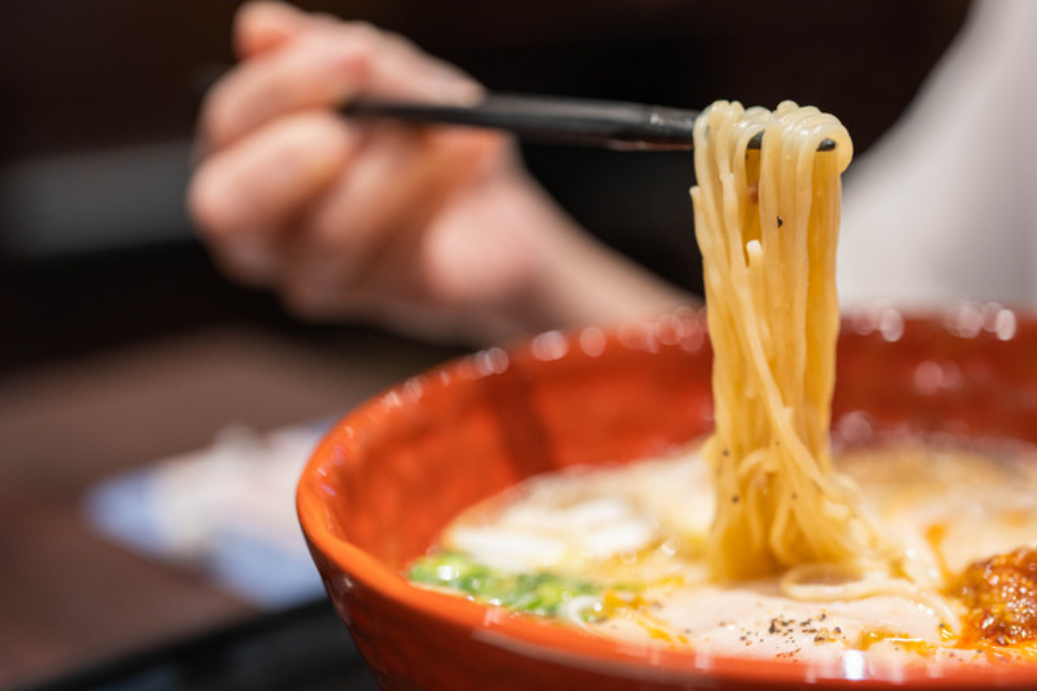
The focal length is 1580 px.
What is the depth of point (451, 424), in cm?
43.5
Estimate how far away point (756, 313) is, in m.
0.391
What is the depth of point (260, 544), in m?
0.567
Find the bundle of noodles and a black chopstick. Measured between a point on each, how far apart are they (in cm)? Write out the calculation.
Bundle of noodles: pixel (781, 358), depth ≈ 39.3 cm
Black chopstick: pixel (560, 119), depth ≈ 42.9 cm
Offset in the image plane ≈ 8.6 cm
Depth offset = 42.9 − 39.3 = 3.6 cm
Total distance = √(offset in the image plane² + depth offset²) = √(8.6² + 3.6²) = 9.3 cm
